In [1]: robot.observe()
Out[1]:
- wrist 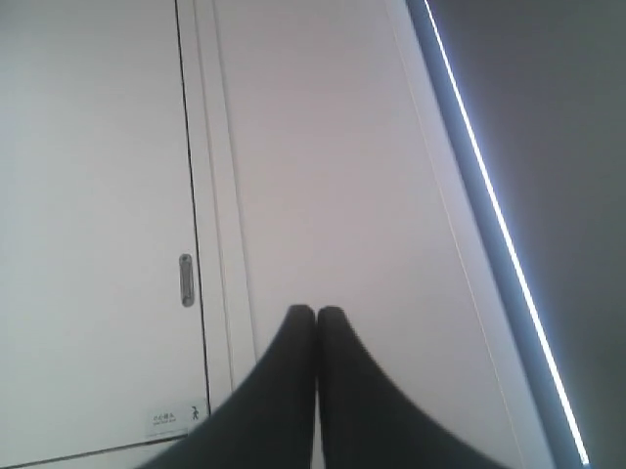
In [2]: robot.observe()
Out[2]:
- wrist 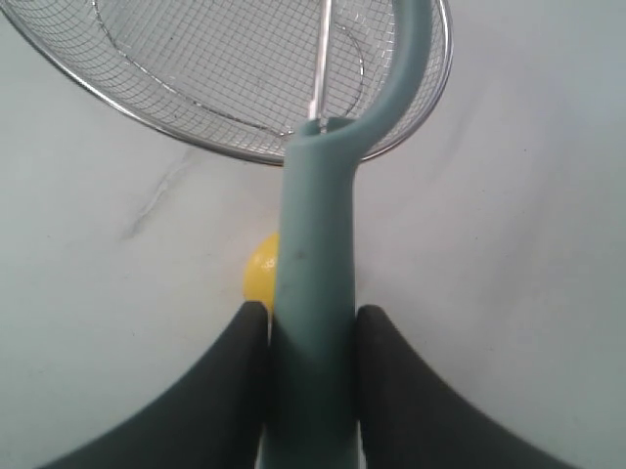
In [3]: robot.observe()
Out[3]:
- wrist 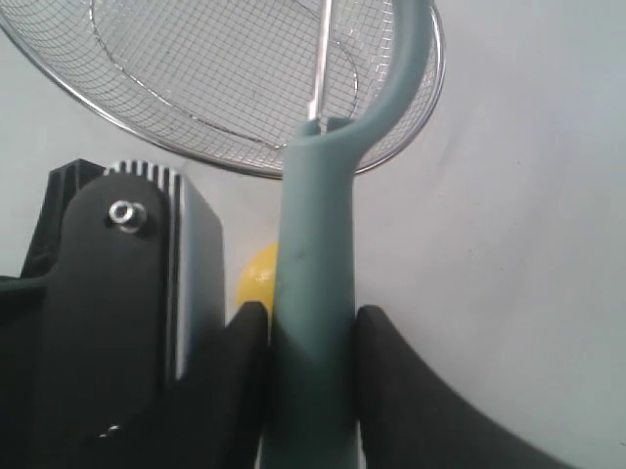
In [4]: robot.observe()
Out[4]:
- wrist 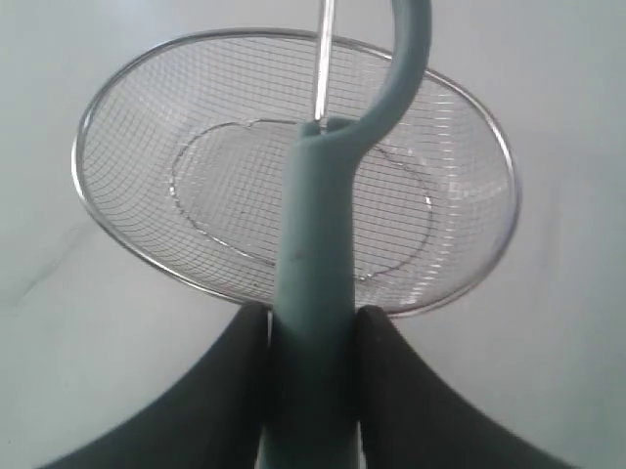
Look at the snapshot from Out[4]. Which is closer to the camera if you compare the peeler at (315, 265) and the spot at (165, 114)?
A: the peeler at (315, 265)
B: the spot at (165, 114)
A
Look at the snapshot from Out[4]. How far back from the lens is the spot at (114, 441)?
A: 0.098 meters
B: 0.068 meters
B
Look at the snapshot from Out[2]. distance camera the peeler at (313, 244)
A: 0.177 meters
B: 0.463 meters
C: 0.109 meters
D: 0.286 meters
C
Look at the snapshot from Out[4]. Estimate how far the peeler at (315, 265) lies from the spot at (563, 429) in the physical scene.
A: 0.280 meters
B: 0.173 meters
A
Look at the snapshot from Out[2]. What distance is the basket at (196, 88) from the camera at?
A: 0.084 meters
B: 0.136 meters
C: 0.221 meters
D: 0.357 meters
D
